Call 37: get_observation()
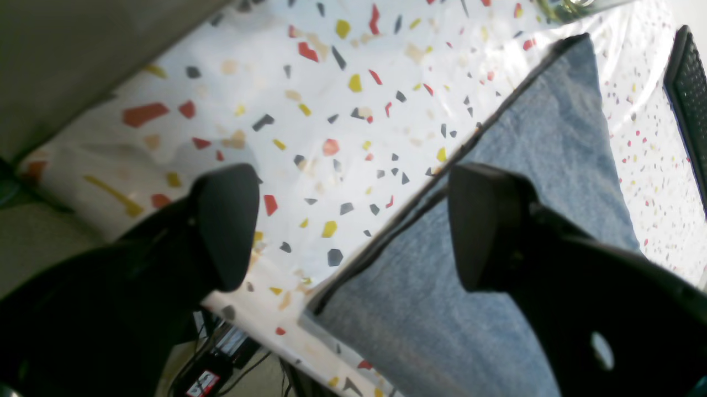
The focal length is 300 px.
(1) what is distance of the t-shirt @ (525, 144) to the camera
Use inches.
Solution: About 12.1 in.
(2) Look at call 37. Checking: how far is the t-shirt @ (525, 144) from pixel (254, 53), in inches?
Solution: About 10.6 in.
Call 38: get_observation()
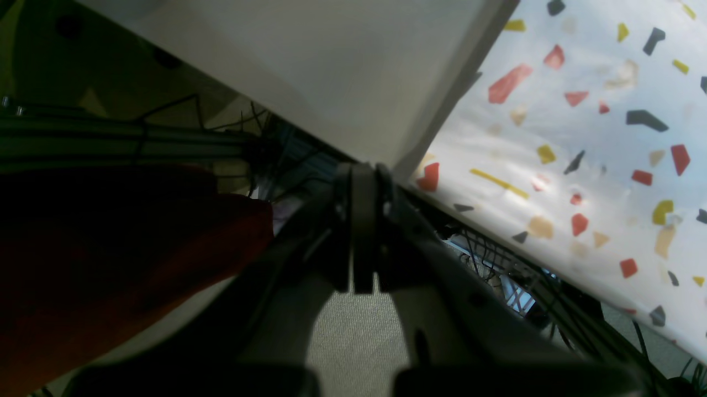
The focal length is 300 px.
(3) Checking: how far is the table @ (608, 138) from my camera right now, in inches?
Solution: About 5.4 in.
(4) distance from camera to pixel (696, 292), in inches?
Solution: About 5.3 in.
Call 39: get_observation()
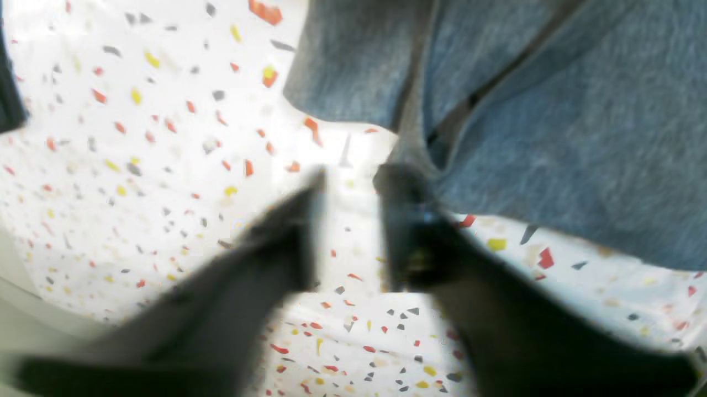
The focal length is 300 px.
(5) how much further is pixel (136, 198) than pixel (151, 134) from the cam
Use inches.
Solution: About 1.3 in.
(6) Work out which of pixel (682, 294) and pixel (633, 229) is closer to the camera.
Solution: Pixel (633, 229).
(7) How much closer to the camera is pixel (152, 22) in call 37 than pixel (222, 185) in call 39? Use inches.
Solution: 2.4 in.
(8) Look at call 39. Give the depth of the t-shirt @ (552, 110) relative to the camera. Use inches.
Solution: About 5.4 in.
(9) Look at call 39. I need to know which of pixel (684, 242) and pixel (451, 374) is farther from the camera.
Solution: Pixel (451, 374).
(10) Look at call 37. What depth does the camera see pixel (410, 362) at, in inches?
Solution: About 10.6 in.
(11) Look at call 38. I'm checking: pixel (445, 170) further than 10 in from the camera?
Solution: Nope.
